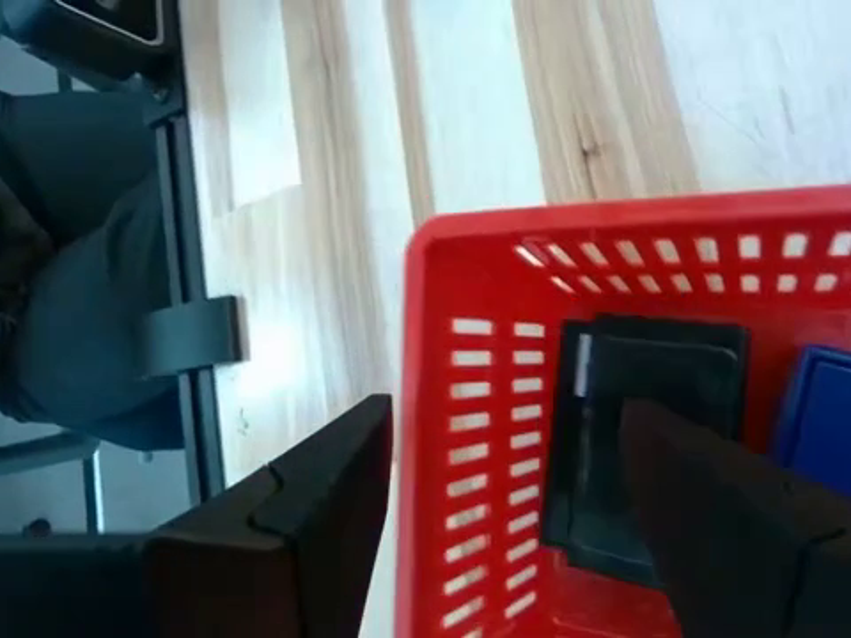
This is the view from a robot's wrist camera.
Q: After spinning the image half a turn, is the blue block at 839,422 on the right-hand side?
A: no
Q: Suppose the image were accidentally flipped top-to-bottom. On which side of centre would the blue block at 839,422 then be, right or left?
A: right
